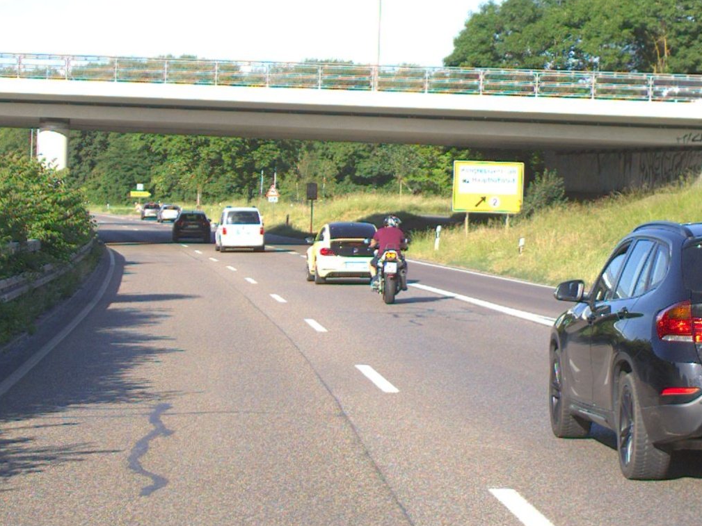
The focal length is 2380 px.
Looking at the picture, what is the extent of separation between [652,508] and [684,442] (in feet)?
1.62

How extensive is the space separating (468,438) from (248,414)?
7.64ft

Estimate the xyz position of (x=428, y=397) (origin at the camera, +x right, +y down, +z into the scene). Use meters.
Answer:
(0.68, 1.17, 20.92)

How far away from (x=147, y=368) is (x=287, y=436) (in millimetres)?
7655

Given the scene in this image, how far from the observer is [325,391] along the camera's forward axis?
21460mm

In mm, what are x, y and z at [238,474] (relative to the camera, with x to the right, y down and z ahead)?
(-677, 1273, 14383)

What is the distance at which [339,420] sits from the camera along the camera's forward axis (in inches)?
721

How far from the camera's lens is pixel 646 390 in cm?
1443

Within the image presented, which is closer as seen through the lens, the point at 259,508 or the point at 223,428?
the point at 259,508

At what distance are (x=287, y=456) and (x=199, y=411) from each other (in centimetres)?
374

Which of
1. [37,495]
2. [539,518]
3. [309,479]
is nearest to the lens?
[539,518]

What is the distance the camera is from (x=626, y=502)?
13.2 meters

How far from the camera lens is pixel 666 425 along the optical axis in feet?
45.1

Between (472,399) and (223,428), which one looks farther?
(472,399)

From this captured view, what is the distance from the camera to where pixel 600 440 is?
15989 mm

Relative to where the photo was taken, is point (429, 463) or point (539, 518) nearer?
point (539, 518)

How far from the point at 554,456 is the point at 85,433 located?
3.54 meters

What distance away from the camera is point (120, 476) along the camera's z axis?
1428cm

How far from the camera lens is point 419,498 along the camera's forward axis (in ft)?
43.4

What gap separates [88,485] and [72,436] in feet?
10.4

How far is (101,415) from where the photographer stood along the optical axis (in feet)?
60.6

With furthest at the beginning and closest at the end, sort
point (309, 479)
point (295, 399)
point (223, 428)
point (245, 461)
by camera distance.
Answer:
point (295, 399)
point (223, 428)
point (245, 461)
point (309, 479)

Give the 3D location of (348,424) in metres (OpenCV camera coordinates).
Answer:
(-0.02, 1.21, 18.00)
